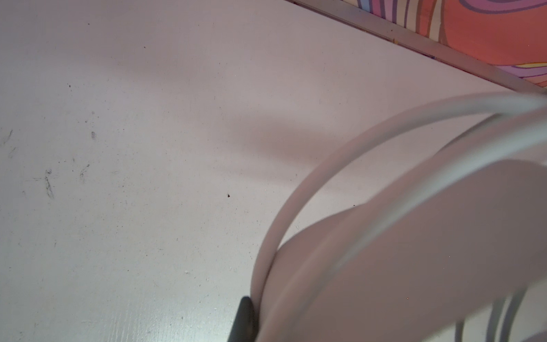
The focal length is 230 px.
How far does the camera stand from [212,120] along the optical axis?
0.740 feet

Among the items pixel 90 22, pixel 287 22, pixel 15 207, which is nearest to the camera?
pixel 15 207

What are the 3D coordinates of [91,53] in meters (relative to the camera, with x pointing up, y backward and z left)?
(0.094, -0.190, 0.157)

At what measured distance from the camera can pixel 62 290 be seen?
0.180 m

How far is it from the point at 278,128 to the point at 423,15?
0.242 metres

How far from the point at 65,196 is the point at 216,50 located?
183mm

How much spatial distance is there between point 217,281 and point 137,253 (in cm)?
8.1

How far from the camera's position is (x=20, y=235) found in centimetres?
17.1

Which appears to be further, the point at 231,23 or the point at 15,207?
the point at 231,23

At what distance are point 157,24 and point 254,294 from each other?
233 mm

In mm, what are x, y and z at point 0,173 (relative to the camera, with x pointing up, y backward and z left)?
(-2, -167, 217)

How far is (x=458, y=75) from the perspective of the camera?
0.343m

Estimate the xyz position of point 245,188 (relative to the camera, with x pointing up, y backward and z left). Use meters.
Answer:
(-0.017, -0.237, 0.029)

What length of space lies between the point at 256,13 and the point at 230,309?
286 millimetres

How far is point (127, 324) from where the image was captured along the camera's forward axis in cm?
19.7

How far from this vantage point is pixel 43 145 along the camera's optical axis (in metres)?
0.177

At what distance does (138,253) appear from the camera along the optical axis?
20.1 centimetres

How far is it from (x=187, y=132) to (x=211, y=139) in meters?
0.023

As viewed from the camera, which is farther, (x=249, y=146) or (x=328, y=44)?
(x=328, y=44)

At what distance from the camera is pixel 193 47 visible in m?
0.220

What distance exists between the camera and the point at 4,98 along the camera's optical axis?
0.169 m

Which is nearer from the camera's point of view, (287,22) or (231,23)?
(231,23)

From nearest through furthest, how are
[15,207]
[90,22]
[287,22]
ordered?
[15,207] < [90,22] < [287,22]
